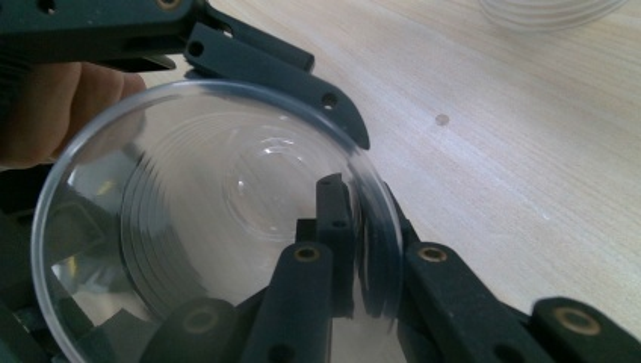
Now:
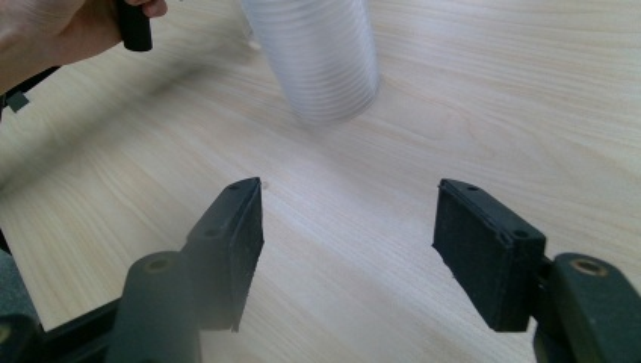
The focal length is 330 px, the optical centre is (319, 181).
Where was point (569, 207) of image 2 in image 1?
out of view
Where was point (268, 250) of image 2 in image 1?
[454, 213]
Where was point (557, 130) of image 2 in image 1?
out of view
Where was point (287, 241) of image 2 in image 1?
[484, 205]
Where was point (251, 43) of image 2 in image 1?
out of view
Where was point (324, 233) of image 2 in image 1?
[545, 202]
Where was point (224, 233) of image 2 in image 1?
on the gripper
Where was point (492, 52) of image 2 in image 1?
out of view
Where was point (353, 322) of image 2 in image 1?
hidden
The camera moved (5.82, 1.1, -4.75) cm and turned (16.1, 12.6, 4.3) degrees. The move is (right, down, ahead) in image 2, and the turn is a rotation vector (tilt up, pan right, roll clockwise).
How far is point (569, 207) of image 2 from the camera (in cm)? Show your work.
Same point in image 1: out of view, so can't triangulate
Depth by eye ≈ 15.5 cm
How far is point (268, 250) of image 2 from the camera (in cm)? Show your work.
Same point in image 1: (454, 213)
Lens distortion: small
With the camera's turn undone = (454, 213) rotated by (-16.1, -12.6, -4.3) degrees = (386, 299)
Parallax in x = 386 - 268 = 118 px
Pixels from centre = 386 - 319 = 67 px
Depth = (focal length × move right - pixels from centre × move ahead) / parallax = (330 × 5.82 - 67 × (-4.75)) / 118 = (1920.6 - (-318.25)) / 118 = 2238.85 / 118 = 19.0 cm
